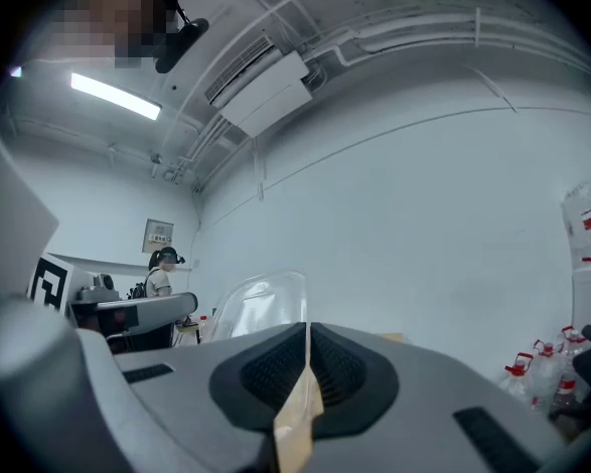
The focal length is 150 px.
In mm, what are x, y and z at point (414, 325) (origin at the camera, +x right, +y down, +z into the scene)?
(696, 521, 660)

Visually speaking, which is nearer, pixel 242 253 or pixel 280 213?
pixel 280 213

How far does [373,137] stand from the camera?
1.06m

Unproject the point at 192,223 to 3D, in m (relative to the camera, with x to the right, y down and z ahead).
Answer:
(-1.996, -0.262, 2.691)

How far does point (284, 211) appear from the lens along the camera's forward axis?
1.45 metres

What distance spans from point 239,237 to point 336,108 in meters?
1.85

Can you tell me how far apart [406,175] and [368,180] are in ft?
0.88

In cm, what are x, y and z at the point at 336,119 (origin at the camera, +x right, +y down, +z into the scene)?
(40.0, -120.6, 132.0)

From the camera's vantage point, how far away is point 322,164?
129.9cm

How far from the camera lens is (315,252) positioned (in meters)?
1.17

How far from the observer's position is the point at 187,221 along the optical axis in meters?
2.62

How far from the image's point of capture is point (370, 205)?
38.83 inches

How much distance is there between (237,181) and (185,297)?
2329 mm

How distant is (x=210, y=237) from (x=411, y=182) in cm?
265.0

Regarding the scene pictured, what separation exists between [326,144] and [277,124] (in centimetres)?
108.3

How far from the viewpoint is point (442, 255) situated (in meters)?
0.66

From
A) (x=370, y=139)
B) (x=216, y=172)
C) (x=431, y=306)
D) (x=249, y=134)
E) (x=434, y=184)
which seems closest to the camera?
(x=431, y=306)

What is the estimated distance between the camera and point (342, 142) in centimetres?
122.1

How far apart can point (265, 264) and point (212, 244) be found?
126.7cm

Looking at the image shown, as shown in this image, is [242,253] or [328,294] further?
[242,253]

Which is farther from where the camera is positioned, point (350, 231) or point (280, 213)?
point (280, 213)

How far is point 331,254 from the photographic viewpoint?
3.561 ft

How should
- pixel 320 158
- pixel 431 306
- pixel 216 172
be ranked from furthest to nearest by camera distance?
1. pixel 216 172
2. pixel 320 158
3. pixel 431 306
